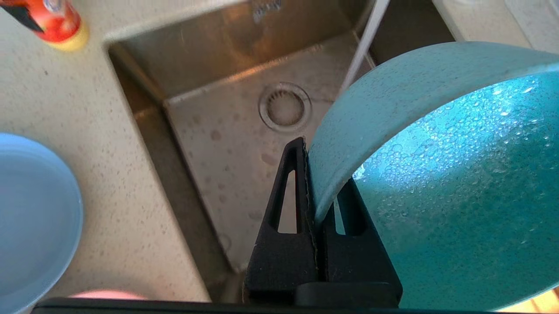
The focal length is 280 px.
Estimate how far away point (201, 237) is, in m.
0.446
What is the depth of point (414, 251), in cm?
17.2
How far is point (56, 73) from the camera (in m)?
0.354
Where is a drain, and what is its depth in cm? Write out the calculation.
Pixel: (284, 103)
Endpoints: (258, 107), (310, 107)
Apparent span = 310 - 258 = 52 px
True span: about 11.4 cm
Depth = focal length * true span / apparent span = 280 * 11.4 / 52 = 61.4 cm
